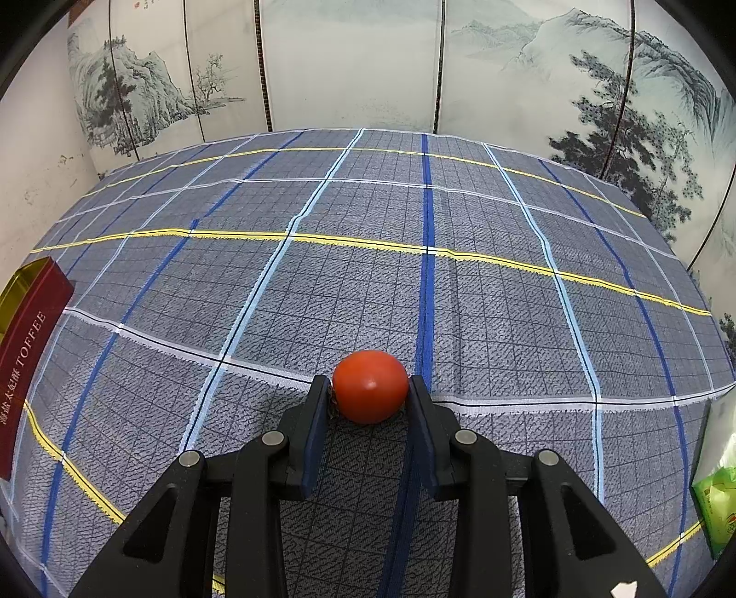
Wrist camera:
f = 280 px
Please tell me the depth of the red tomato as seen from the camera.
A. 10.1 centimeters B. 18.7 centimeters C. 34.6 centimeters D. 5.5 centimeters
A. 10.1 centimeters
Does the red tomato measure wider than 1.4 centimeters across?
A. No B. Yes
B. Yes
